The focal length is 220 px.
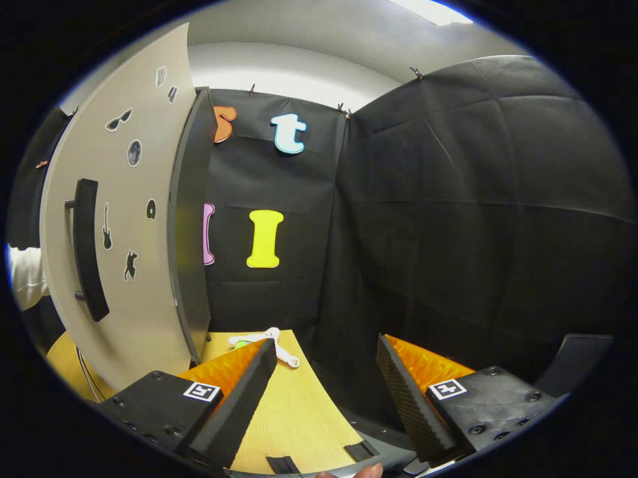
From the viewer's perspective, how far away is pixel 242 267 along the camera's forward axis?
3.359 feet

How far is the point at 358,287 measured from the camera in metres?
0.960

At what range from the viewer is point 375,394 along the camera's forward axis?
0.745 meters

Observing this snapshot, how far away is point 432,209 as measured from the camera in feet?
1.968

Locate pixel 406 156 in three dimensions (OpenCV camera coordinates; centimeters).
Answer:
(32.7, -35.6, 70.3)

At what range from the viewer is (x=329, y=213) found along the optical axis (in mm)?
1201

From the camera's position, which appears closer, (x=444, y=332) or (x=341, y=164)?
(x=444, y=332)

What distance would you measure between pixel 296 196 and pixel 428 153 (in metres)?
0.704

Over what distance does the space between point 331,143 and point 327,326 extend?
1231 millimetres

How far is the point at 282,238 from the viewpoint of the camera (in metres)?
1.102

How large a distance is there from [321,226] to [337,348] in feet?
2.633

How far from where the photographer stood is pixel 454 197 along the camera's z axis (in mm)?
521

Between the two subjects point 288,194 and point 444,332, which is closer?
point 444,332

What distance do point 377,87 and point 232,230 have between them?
1.647 metres

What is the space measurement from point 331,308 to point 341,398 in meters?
0.706

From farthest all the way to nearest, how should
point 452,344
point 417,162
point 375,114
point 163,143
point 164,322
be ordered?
point 375,114
point 417,162
point 452,344
point 164,322
point 163,143

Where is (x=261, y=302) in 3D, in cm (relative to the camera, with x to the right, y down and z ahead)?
(-31.5, 39.1, 109.1)

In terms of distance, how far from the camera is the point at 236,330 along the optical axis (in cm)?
103.4

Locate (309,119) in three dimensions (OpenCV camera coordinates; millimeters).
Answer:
(-59, -787, 1065)

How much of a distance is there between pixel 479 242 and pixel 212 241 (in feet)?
3.462

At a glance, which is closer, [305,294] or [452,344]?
[452,344]

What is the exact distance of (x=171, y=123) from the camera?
0.991 ft

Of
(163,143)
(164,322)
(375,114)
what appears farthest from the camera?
(375,114)
